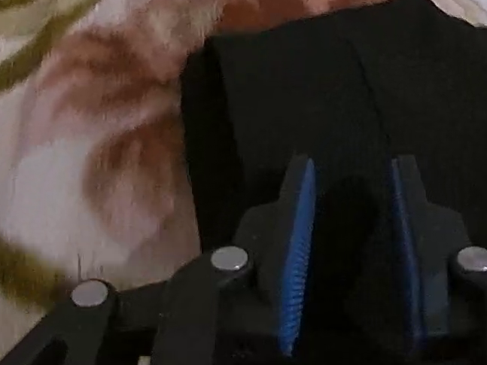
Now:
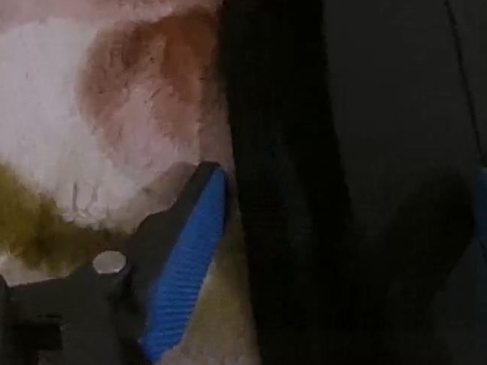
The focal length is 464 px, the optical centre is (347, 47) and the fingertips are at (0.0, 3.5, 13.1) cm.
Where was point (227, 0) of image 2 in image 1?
[185, 100]
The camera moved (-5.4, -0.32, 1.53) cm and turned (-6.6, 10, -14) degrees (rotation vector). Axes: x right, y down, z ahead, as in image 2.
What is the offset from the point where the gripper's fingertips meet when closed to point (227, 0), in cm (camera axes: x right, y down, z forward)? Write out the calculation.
Match in image 1: (185, 100)
Lens distortion: small
Corrected for the turn = (185, 100) rotated by (6.6, -10, 14) degrees = (86, -6)
Disparity in x = 86 − 227 = -141 px
Pixels from centre = 86 − 347 = -261 px
Depth = (focal length × move right − pixels from centre × move ahead) ÷ disparity = (464 × (-5.4) − (-261) × 1.53) ÷ (-141) = (-2505.6 − (-399.33)) ÷ (-141) = -2106.27 ÷ (-141) = 14.9 cm
Right of the camera = (x − centre x) × depth ÷ focal length = (227 − 347) × 14.9 ÷ 464 = -3.9 cm
Down from the camera = (y − centre y) × depth ÷ focal length = (0 − 47) × 14.9 ÷ 464 = -1.5 cm
Offset = (right, down, depth) − fingertips = (-3.9, -1.5, 14.9) − (0.0, 3.5, 13.1) = (-3.9, -5.0, 1.8) cm
Between the fingers? no
